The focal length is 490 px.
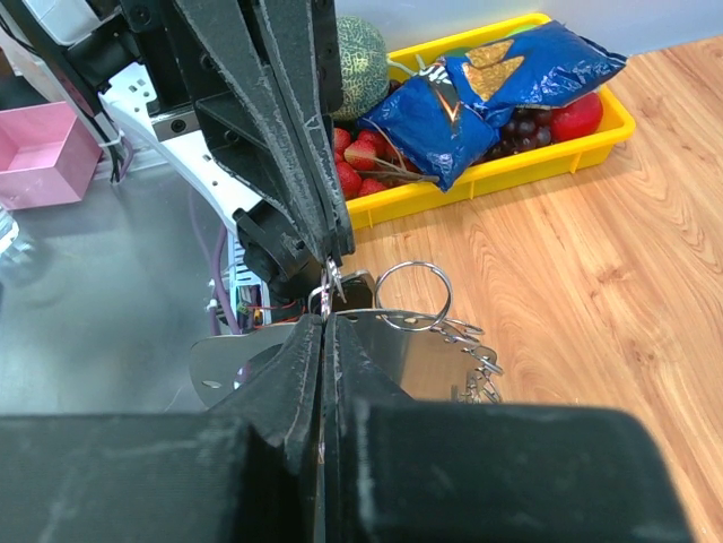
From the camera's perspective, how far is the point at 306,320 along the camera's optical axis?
0.451 ft

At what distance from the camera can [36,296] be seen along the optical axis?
0.60 metres

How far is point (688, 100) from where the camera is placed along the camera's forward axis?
2.113ft

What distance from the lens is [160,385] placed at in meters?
0.52

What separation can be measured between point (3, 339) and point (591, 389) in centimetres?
67.0

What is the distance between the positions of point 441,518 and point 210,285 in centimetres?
57.9

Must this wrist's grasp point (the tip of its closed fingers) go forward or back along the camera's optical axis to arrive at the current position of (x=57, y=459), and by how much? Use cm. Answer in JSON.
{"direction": "back", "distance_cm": 11.7}

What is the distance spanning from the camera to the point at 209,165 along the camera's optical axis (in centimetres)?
43.6

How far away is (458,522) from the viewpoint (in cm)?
3.0

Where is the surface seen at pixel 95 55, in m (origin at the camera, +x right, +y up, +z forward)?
(-0.249, 0.201, 0.430)

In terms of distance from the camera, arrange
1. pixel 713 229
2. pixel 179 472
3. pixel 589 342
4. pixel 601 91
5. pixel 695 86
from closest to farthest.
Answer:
pixel 179 472
pixel 589 342
pixel 713 229
pixel 601 91
pixel 695 86

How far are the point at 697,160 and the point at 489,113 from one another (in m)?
0.26

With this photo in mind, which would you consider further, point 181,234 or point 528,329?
point 181,234

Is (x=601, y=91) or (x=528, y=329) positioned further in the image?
(x=601, y=91)

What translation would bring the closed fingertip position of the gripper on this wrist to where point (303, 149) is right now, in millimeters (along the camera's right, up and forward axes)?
(1, 53, -7)

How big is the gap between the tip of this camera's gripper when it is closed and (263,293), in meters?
0.42

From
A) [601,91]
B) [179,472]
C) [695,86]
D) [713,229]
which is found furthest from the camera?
[695,86]

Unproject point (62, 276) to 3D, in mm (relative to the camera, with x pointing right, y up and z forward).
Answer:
(-397, -7, 611)

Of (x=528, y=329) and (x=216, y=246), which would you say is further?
(x=216, y=246)

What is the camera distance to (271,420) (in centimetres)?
7.3

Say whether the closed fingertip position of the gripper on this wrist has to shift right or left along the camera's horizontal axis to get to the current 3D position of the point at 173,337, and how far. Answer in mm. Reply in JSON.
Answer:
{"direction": "left", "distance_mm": 200}

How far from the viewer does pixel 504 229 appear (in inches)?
22.64

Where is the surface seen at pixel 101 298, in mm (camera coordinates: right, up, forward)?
(-329, -34, 586)

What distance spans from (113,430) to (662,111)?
0.76 m

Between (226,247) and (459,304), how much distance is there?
0.29 meters

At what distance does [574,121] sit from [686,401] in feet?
1.02

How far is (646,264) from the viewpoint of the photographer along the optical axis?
533mm
